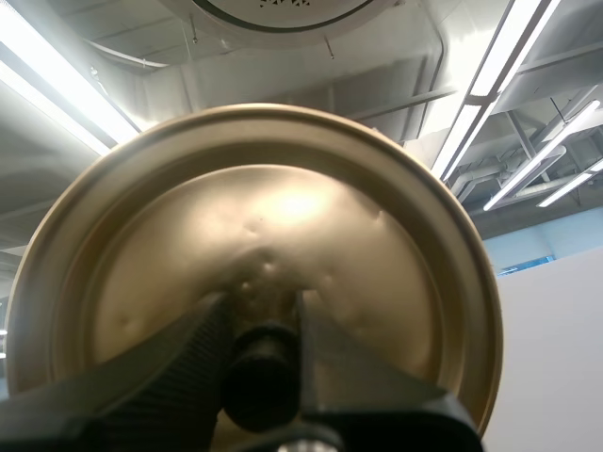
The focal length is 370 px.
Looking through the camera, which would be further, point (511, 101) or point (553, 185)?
point (553, 185)

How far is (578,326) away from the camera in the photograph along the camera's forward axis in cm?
47.2

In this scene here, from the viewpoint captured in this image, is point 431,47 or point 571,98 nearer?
point 431,47

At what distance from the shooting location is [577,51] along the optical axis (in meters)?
2.15

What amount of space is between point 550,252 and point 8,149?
542.7 cm

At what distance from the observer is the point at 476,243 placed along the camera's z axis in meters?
0.14

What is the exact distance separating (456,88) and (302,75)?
1032 mm

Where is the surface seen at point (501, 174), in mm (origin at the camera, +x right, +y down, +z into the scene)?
(2237, -582, 4208)

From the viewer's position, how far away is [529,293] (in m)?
0.52

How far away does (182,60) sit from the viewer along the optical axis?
6.645ft

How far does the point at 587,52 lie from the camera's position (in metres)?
2.16

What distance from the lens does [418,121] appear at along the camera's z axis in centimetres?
265.2

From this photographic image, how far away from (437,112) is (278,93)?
1.15 metres

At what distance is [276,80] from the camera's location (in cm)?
218.0

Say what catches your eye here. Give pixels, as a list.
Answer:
- lid (283, 216)

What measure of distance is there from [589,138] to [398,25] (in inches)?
124.27

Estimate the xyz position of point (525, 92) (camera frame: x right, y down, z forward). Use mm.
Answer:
(1449, -883, 2420)

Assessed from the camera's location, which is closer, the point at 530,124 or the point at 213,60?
the point at 213,60
